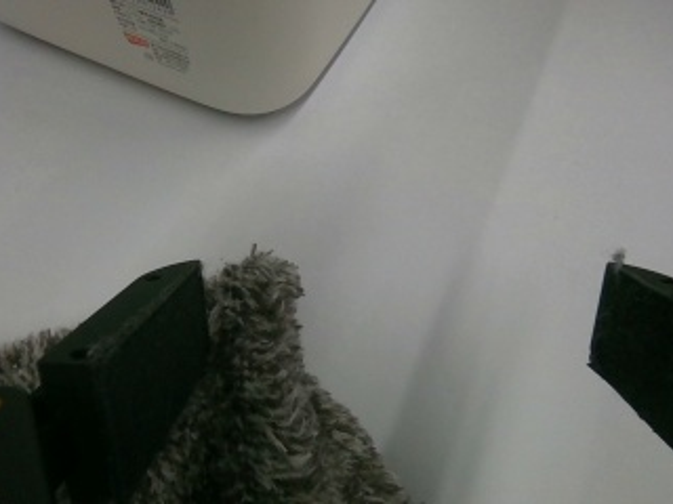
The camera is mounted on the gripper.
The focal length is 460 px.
> How far does the camera sit from the spot at <434, 93>?
Approx. 21.7 cm
> Length of the straight line joining the spot at <169, 229> and the spot at <434, 93>?
Approx. 13.6 cm
> Let me check the distance from the spot at <30, 59> to the spot at <240, 337>.
Approx. 20.1 cm
> nearer the camera? the spot at <30, 59> or the spot at <169, 229>
The spot at <169, 229>
> quick q: the spot at <474, 299> under 8.5 cm from the cam? Answer yes or no.
No
> How far is the spot at <510, 198> located from the spot at <383, 305>?
Approx. 7.5 cm
> The spot at <510, 198> and the spot at <240, 337>: which one is nearer to the camera?
The spot at <240, 337>
> How far does the spot at <383, 305> lie from the point of view of this shot?
Approx. 16.9 cm
